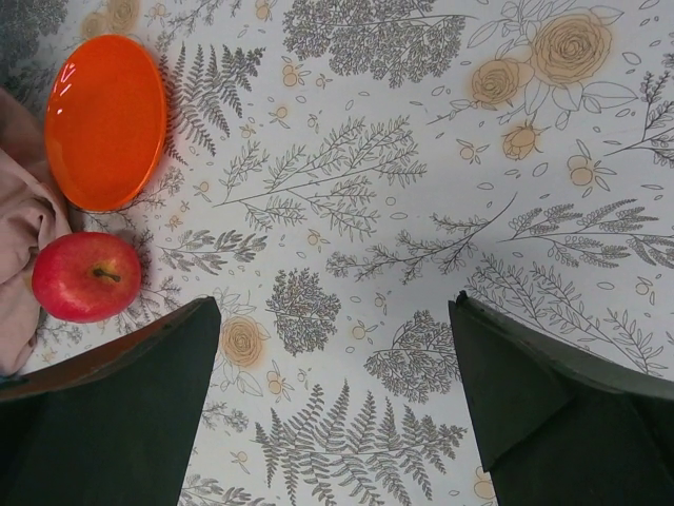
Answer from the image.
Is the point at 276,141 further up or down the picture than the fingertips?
In the picture, the point at 276,141 appears further up.

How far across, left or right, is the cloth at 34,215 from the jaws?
26.4 cm left or so.

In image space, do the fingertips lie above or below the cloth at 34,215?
In the photo, the fingertips are below the cloth at 34,215.

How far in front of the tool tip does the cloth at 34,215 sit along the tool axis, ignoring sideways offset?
Approximately 17.3 cm.

